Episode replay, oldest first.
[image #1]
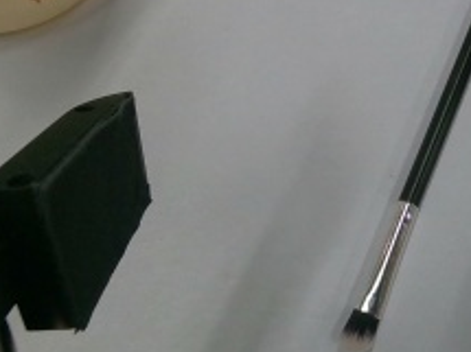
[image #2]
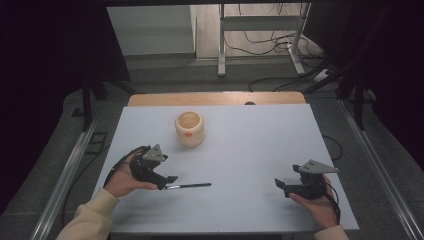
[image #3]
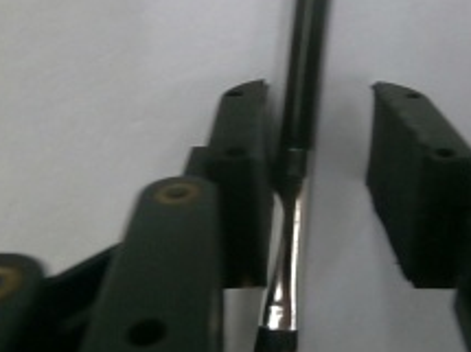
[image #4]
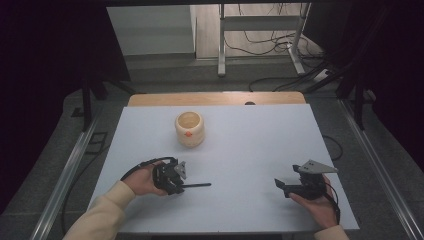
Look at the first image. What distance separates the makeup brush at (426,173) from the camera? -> 16.6 centimeters
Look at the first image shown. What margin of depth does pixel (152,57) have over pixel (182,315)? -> 3.3 centimeters
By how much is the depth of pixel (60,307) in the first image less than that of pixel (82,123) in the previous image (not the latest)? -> 4.4 centimeters
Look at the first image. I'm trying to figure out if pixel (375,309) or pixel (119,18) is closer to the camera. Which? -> pixel (375,309)
